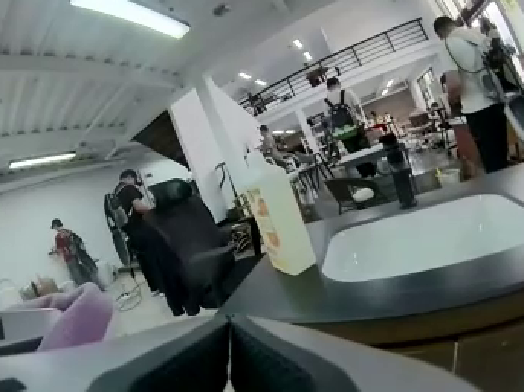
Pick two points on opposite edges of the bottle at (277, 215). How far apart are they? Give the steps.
Physical size ~ 26.7 cm
Opposite edges: (253, 153), (299, 271)
Apparent size = sqrt((299 - 253)**2 + (271 - 153)**2) = 127 px
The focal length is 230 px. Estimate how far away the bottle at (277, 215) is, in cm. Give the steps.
Distance from the camera = focal length * physical size / apparent size = 230 * 26.7 / 127 = 48.4 cm
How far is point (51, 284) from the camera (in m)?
3.497
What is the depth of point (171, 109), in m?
3.894
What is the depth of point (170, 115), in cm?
395.2
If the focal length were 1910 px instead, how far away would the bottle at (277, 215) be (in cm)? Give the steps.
Distance from the camera = focal length * physical size / apparent size = 1910 * 26.7 / 127 = 401.6 cm
